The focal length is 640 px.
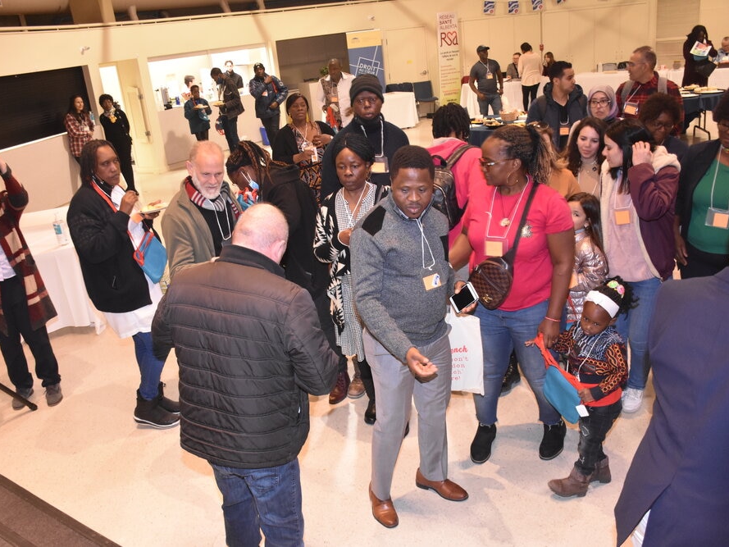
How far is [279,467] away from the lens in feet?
7.47

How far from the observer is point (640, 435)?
3.40m

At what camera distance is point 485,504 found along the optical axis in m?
2.99

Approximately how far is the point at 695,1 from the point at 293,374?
18.2 metres

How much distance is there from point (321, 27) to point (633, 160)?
13.3 meters

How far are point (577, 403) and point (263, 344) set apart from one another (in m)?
1.47

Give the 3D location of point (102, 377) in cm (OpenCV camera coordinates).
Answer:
(-191, 76, 466)

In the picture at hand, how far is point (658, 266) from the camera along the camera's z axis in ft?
10.8

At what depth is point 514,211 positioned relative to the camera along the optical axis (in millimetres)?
2796

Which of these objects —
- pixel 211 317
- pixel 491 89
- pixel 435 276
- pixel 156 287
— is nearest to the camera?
pixel 211 317

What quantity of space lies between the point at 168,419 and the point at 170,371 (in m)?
0.75

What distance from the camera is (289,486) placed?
234cm

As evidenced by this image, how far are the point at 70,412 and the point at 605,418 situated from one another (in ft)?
10.8

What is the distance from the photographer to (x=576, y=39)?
16667 millimetres

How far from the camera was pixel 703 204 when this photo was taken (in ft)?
10.6

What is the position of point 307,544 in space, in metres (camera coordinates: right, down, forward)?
(-0.25, 1.21, 2.87)

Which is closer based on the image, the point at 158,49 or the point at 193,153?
the point at 193,153

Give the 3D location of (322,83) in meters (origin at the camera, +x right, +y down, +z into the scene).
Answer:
(-0.57, -2.59, 8.73)

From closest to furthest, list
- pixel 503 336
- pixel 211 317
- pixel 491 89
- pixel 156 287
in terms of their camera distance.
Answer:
pixel 211 317
pixel 503 336
pixel 156 287
pixel 491 89

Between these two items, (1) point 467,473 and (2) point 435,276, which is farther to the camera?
(1) point 467,473

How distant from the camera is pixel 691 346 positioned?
157 centimetres

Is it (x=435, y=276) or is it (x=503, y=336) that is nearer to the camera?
(x=435, y=276)

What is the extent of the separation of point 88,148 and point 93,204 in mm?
316
